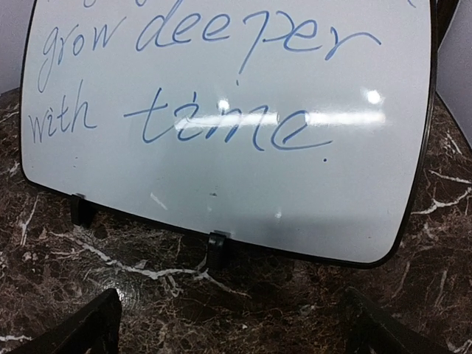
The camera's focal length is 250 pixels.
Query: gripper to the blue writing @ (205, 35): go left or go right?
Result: left
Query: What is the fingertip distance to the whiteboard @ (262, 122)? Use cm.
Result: 12.1 centimetres
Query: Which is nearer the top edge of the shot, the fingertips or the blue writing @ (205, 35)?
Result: the blue writing @ (205, 35)
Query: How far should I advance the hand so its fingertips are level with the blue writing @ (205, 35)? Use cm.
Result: 13.3 centimetres
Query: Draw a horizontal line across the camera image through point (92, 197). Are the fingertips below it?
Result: yes
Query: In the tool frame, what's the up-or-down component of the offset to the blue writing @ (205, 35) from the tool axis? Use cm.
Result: up by 11.1 centimetres
